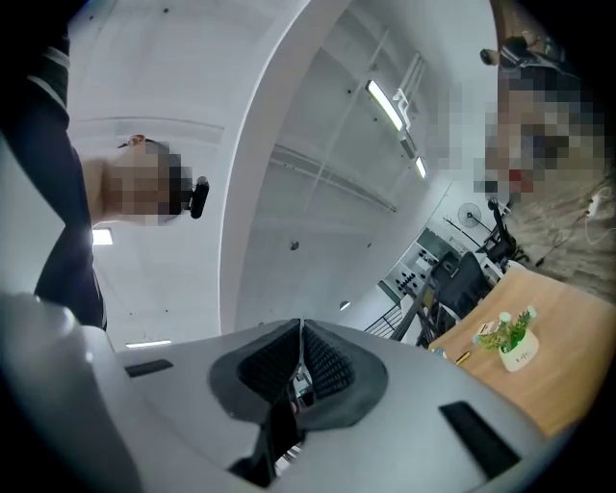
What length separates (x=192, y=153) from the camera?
1.313 m

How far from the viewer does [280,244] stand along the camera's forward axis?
3.069m

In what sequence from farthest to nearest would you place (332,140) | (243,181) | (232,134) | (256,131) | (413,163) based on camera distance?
(413,163)
(332,140)
(232,134)
(243,181)
(256,131)

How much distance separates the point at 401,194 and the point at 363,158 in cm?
276.8

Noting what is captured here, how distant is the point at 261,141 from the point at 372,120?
2878 millimetres

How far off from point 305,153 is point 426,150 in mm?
4207

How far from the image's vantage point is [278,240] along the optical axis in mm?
2969

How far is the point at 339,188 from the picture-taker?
2909 mm

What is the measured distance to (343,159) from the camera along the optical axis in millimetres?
2498

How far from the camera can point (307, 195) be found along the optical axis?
265.5cm

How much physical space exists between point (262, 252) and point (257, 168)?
2.302 meters

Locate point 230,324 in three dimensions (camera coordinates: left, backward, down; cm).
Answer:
(106.5, -181.3, 108.8)

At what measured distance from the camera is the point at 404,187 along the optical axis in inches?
167.08

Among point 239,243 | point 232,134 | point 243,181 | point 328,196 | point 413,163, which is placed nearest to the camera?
point 243,181

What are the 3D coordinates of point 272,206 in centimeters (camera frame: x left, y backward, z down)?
(55.5, -242.8, -73.6)

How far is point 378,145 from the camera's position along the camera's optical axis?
266.3cm

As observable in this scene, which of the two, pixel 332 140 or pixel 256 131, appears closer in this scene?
pixel 256 131

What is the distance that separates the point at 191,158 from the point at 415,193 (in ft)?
20.411

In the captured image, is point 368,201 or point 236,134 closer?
point 236,134

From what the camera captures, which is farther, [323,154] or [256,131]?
[323,154]

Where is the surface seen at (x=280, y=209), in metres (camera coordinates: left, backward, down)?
(0.439, -2.547, -0.714)

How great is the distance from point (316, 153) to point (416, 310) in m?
2.632

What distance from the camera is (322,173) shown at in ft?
8.192
